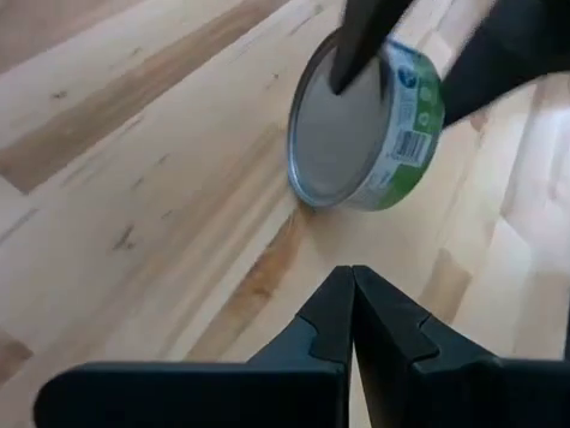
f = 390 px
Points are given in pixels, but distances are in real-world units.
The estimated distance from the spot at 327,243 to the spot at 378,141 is 74mm.
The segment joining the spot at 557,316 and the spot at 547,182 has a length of 127mm.
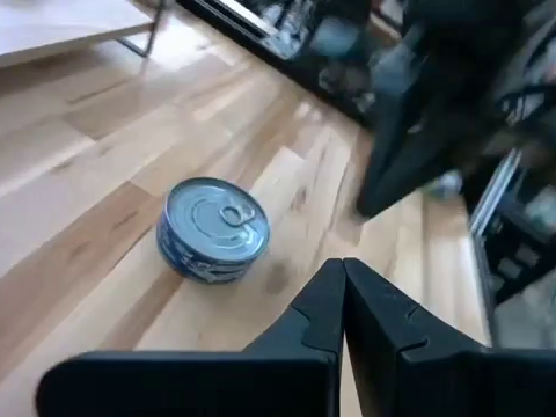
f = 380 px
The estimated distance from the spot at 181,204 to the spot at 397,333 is 250mm.
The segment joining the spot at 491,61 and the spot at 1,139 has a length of 340mm.
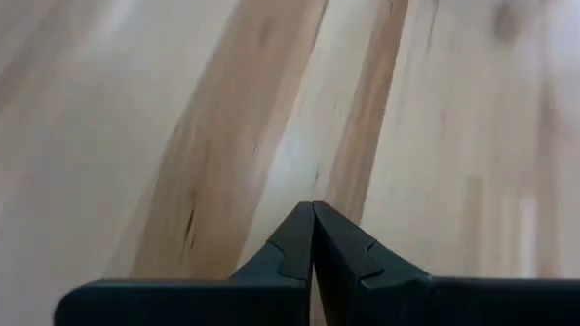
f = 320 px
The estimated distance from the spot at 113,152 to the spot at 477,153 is 168mm.
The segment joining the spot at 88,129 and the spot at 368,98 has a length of 124mm.
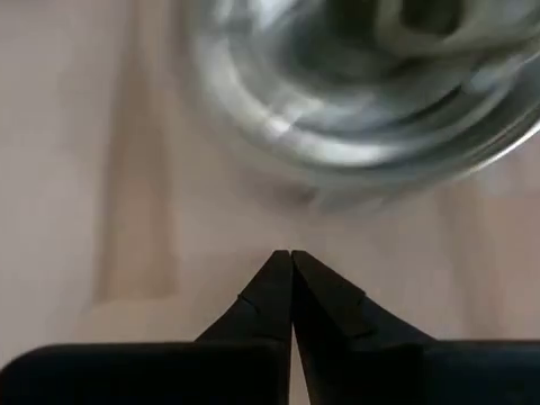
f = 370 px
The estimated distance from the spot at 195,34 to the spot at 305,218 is 79mm.
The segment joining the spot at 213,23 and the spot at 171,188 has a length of 62mm.
